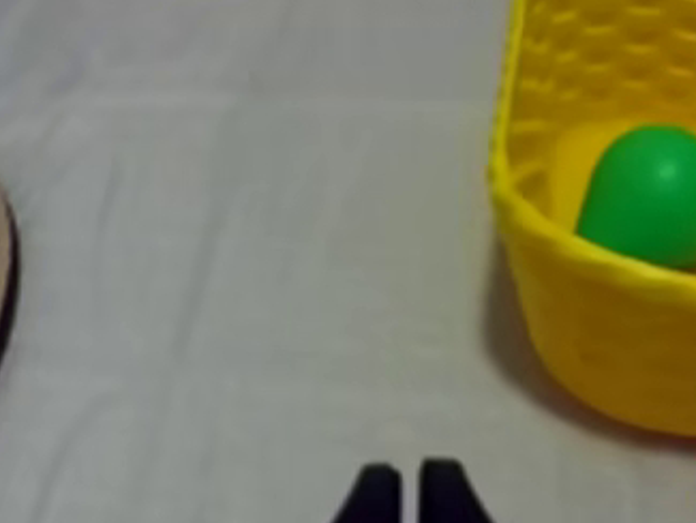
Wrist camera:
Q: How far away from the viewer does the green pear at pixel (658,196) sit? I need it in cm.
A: Approx. 32.6 cm
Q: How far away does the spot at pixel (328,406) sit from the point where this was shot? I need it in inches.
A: Approx. 12.8 in
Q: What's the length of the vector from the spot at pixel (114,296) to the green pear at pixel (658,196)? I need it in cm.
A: Approx. 24.1 cm
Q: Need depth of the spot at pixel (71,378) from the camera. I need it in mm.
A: Approx. 340 mm
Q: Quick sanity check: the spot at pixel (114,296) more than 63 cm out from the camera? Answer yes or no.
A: No
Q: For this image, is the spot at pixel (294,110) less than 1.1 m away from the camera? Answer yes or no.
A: Yes
